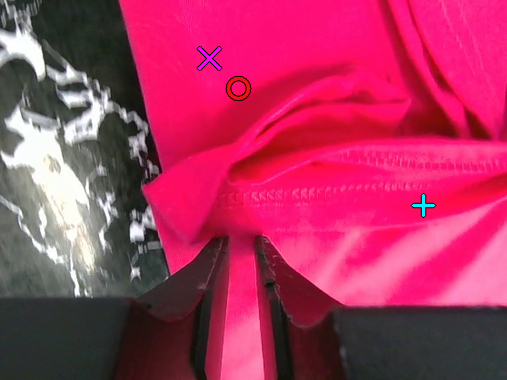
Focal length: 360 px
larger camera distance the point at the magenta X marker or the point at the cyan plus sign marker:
point at the cyan plus sign marker
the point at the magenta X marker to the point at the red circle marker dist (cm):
1.4
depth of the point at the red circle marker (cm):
12.7
